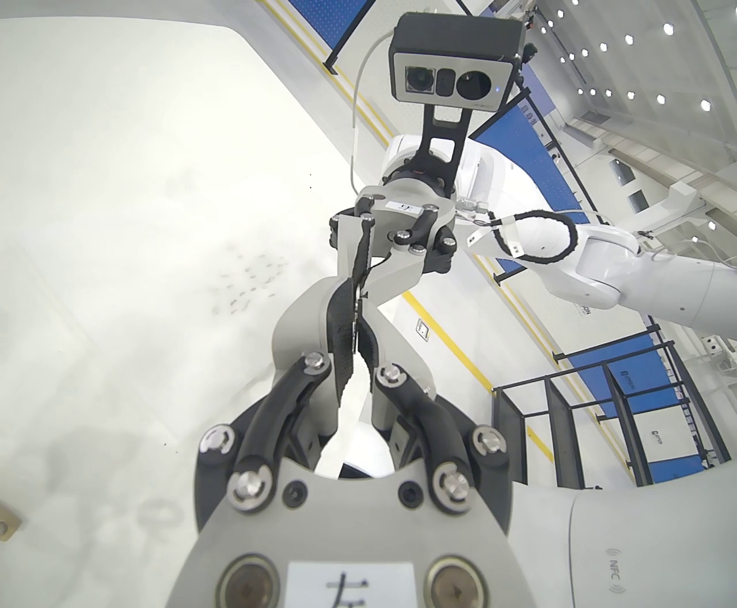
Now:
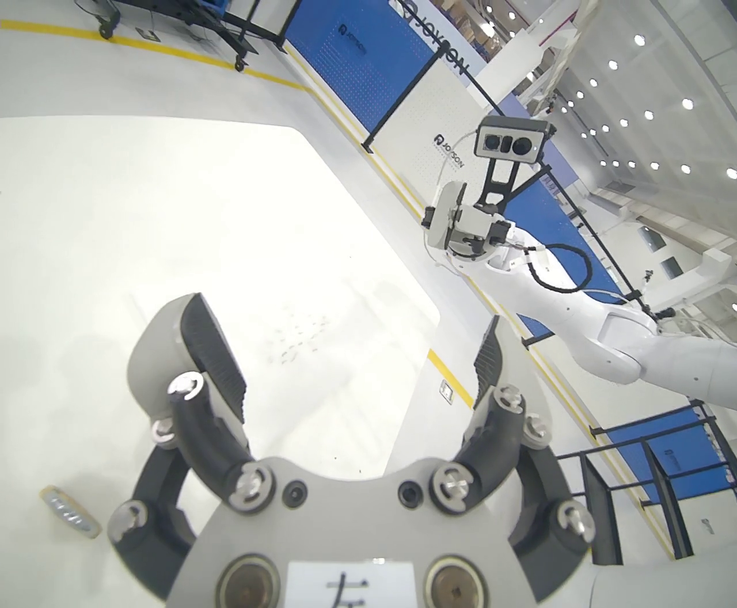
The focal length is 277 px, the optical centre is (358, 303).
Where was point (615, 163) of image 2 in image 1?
[592, 92]
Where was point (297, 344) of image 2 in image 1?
[249, 290]
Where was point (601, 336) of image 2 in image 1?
[580, 267]
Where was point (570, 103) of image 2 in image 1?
[550, 23]
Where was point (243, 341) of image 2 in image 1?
[177, 289]
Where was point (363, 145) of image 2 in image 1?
[325, 64]
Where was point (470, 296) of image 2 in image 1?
hidden
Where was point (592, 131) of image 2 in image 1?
[571, 55]
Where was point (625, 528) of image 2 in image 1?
[582, 440]
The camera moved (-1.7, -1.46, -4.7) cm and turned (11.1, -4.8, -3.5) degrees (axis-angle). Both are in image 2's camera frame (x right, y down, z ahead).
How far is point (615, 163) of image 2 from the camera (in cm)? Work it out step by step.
In image 1: (592, 92)
Lens distortion: too large to triangulate
Depth ≈ 501.7 cm
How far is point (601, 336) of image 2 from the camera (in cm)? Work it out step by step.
In image 1: (580, 267)
Lens distortion: too large to triangulate
Depth ≈ 43.3 cm
